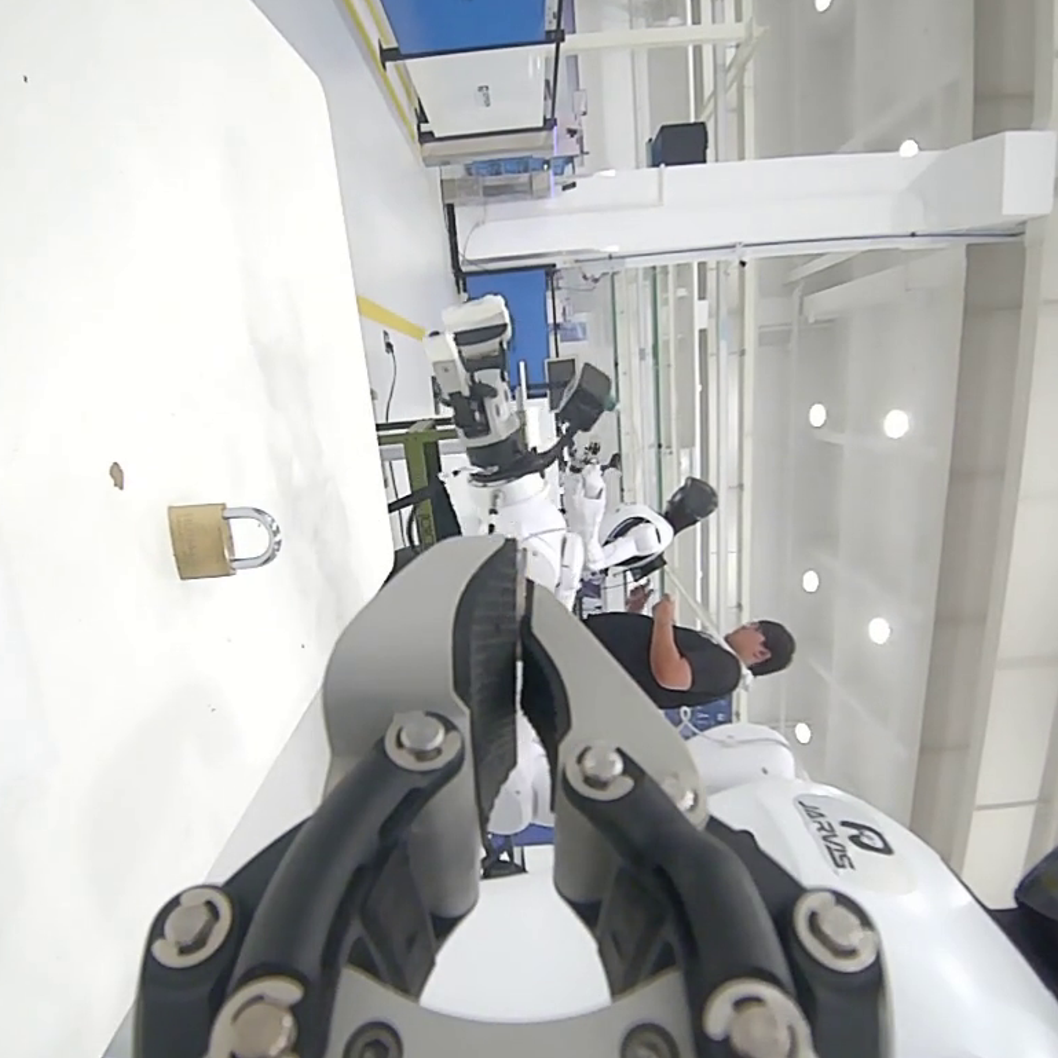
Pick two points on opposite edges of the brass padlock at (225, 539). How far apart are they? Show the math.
True size ≈ 4.3 cm
Edge pixels: (222, 504), (229, 575)
Apparent size = sqrt((229 - 222)^2 + (575 - 504)^2) = 71 px
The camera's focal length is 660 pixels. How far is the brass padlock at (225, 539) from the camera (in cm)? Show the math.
Distance from the camera = focal length * true size / apparent size = 660 * 4.3 / 71 = 40.0 cm
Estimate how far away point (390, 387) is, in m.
3.678
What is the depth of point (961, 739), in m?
4.206
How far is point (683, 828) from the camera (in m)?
0.081
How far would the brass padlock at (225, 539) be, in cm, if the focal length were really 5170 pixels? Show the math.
Distance from the camera = focal length * true size / apparent size = 5170 * 4.3 / 71 = 313.1 cm
